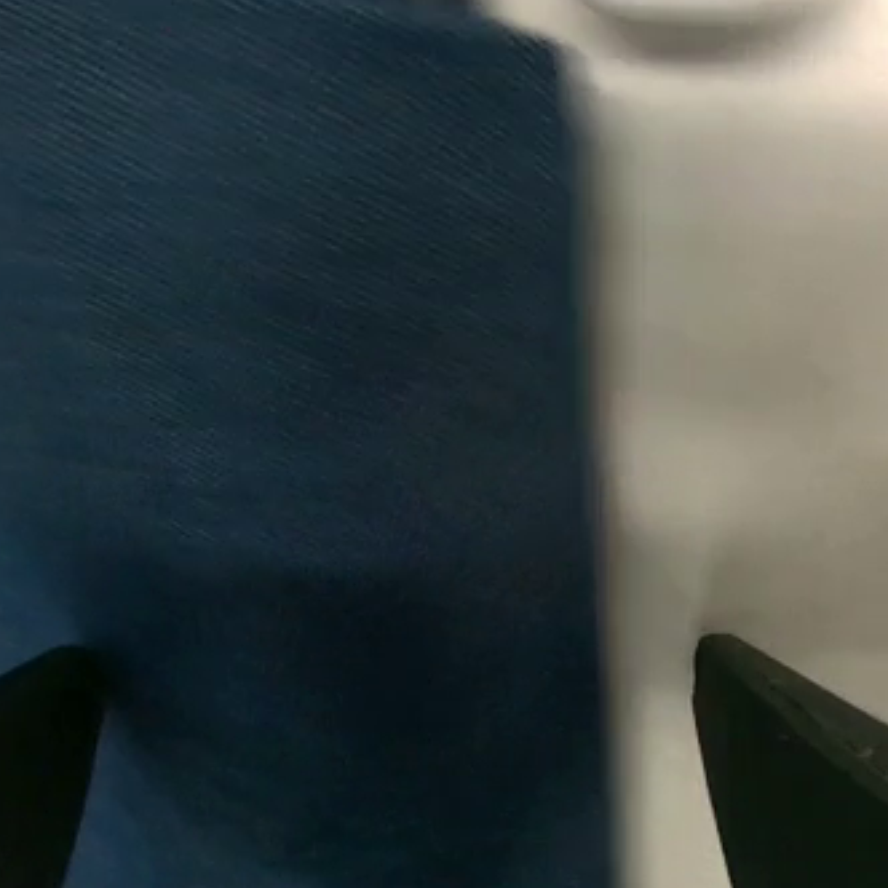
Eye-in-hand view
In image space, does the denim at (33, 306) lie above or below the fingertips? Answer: above
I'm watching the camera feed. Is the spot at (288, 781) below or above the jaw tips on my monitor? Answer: below
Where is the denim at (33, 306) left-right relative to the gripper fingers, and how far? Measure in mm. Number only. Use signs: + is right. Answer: -46
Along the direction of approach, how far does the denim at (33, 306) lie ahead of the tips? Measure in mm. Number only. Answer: 28
